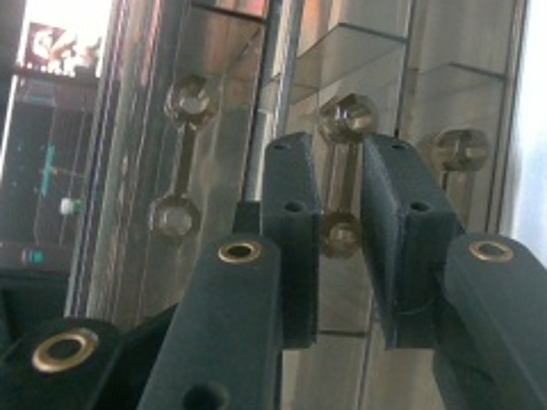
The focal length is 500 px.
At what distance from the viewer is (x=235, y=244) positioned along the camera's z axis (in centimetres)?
7.6

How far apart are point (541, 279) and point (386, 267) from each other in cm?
2.6

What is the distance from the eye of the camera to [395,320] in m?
0.084

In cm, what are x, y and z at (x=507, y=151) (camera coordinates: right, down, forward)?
(6.2, -1.4, 12.7)

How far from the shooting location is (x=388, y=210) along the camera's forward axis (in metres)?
0.085

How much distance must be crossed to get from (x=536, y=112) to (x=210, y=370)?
0.111 meters

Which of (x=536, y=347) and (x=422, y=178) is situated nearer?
(x=536, y=347)

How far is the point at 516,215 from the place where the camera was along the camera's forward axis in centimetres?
12.5

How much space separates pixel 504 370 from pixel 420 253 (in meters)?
0.025

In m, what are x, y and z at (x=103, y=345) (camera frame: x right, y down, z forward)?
(-0.021, 0.017, 0.064)

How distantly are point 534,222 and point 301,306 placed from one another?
2.92 inches

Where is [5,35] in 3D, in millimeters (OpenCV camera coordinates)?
(-1022, -651, 1924)

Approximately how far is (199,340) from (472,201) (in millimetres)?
90

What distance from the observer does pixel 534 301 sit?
2.47 inches

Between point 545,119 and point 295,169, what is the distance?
7.4 centimetres

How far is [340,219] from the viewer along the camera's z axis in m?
0.106

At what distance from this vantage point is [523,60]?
13.0cm

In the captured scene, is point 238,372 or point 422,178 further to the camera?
point 422,178

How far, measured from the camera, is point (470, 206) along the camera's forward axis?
0.125 metres

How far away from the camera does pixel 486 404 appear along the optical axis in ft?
0.208
